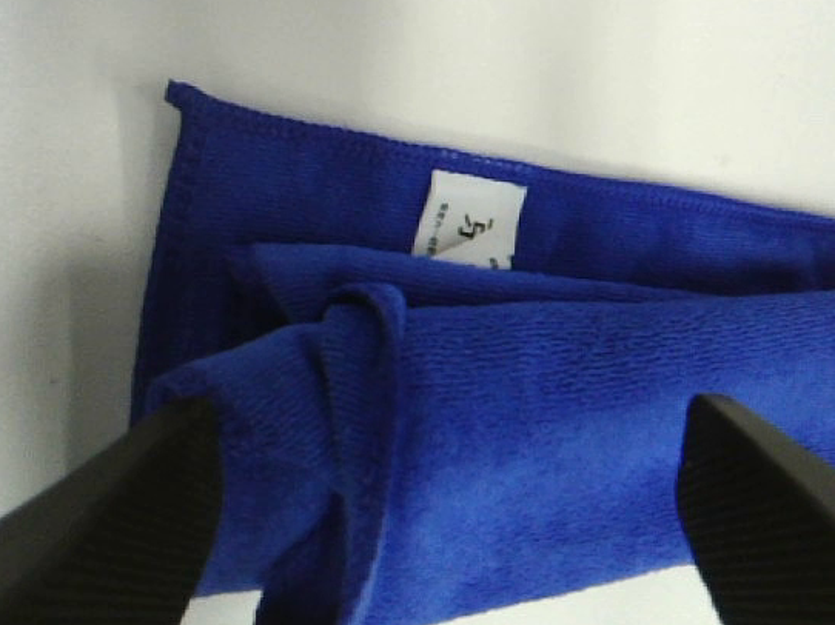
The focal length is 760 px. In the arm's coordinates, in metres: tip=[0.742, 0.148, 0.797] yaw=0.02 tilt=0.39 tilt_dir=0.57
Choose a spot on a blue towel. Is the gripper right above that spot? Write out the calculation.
Blue towel: pixel (455, 434)
Where the gripper would land: (427, 425)
Error right in the picture ≈ 0.005 m
Error up in the picture ≈ -0.003 m
Picture right, in the arm's axes = (cos(yaw), sin(yaw)) = (cos(0.02), sin(0.02)) = (1.000, 0.020)
Picture up, in the arm's axes = (-sin(yaw), cos(yaw)) = (-0.020, 1.000)
Move = error right × picture right + error up × picture up = 0.005 × (1.000, 0.020) + (-0.003) × (-0.020, 1.000) = (0.005, -0.003) m
Goal = tip + move = (0.742, 0.148) + (0.005, -0.003) = (0.747, 0.145) m
Length of the move = √(0.005² + (-0.003)²) = 0.006 m
Lined up (within 0.02 m)? 0.006 < 0.02, so yes
